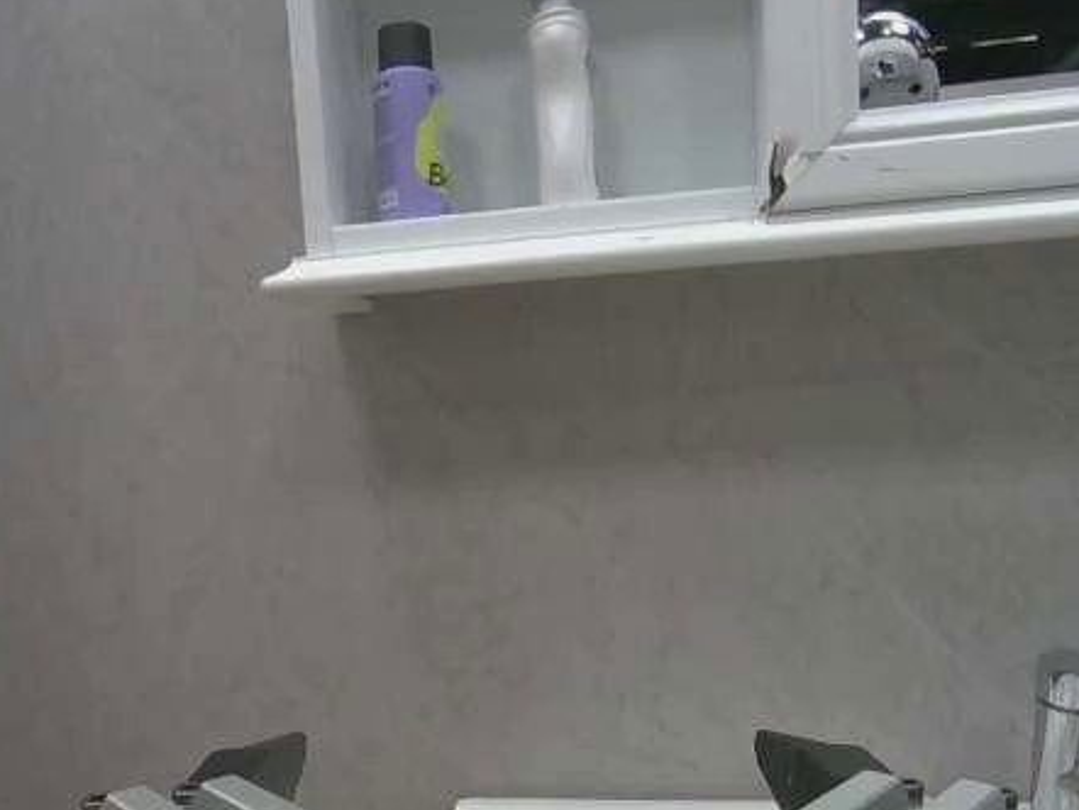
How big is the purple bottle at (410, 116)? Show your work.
True span ≈ 11.7 cm
Edges: (406, 22), (415, 215)
Span in pixels = sqrt((415 - 406)^2 + (215 - 22)^2) = 193 px
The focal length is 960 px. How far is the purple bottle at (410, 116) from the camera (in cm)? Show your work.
Distance = focal length * true span / span in pixels = 960 * 11.7 / 193 = 58.2 cm
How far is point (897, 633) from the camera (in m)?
0.647
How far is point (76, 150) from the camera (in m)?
0.718
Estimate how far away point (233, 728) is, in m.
0.753
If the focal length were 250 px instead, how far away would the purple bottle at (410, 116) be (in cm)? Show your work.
Distance = focal length * true span / span in pixels = 250 * 11.7 / 193 = 15.2 cm
